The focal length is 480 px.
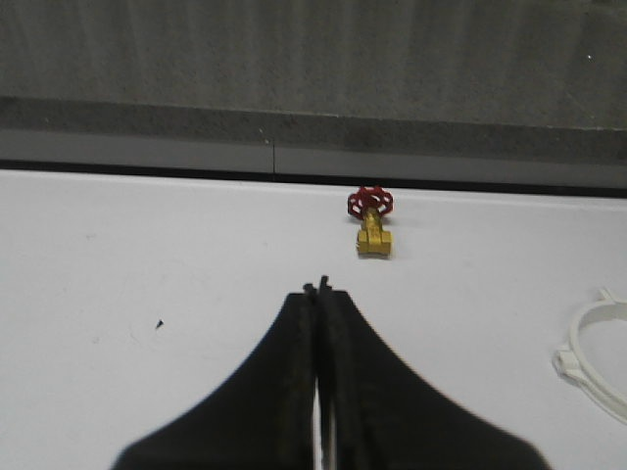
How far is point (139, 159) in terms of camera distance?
23.66 inches

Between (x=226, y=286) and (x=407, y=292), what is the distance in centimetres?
17.4

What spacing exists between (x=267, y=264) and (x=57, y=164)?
0.32 m

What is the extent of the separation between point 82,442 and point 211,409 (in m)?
0.33

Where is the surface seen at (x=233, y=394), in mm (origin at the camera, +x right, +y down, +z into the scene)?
(-13, 28, 75)

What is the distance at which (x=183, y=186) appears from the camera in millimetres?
594

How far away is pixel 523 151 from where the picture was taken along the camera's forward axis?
57.6 centimetres

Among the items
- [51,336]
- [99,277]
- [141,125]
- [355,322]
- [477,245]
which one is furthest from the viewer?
[141,125]

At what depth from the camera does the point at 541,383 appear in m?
0.39

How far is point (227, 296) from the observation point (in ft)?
1.48

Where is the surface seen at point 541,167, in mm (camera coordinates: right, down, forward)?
(277, -55, 591)

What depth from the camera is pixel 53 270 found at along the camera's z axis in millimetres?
470

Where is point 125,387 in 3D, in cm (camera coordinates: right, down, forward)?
(-14.5, 13.4, 37.2)

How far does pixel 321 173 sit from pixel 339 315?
0.51 metres

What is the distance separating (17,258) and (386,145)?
414 mm

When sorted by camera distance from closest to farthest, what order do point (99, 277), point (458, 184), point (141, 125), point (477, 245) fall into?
point (99, 277) < point (477, 245) < point (141, 125) < point (458, 184)

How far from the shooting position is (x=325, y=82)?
0.54 metres

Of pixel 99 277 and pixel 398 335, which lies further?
pixel 99 277

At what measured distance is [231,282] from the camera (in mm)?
467

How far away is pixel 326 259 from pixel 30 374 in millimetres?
274

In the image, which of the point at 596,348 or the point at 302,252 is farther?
the point at 302,252

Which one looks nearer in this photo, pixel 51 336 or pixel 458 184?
pixel 51 336

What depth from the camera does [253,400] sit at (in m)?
0.07
